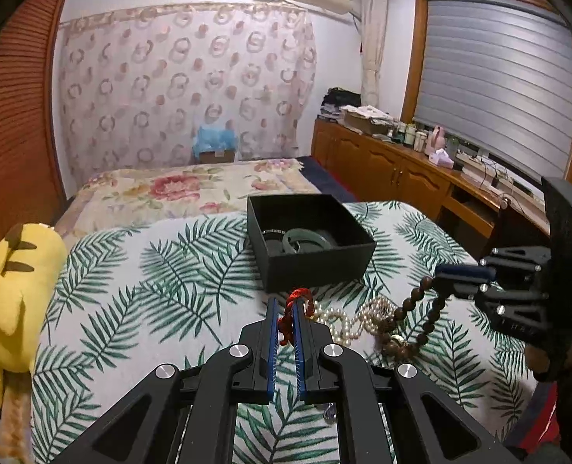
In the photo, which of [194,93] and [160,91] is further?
[194,93]

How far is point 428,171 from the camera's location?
1.23 metres

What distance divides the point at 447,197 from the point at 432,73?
116.6cm

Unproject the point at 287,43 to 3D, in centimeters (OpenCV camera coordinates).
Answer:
(1.5, -169.4, 164.6)

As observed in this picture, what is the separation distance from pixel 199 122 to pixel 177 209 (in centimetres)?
128.1

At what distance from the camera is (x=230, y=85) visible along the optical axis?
1.74 metres

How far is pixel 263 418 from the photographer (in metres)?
0.14

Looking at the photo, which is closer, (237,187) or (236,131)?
(237,187)

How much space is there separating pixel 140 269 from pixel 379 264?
32.1 centimetres

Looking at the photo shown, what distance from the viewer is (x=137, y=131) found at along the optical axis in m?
1.58

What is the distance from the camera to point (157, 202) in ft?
3.11

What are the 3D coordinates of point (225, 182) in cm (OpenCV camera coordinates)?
(-31.1, -25.8, 118.7)

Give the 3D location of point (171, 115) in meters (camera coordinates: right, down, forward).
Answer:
(-0.951, -0.987, 1.656)

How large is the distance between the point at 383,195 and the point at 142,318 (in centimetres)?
165.5

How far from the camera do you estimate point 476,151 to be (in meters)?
1.26

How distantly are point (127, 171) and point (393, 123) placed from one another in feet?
6.27

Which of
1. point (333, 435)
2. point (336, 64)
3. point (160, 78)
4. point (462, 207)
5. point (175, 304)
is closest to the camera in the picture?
point (333, 435)

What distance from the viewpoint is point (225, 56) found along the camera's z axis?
156.0cm

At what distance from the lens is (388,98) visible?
5.885 ft

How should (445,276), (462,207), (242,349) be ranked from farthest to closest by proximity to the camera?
(462,207) > (445,276) > (242,349)

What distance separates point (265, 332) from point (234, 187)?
112.7 centimetres

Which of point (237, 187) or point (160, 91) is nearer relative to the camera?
point (237, 187)

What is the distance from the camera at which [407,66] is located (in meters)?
1.50
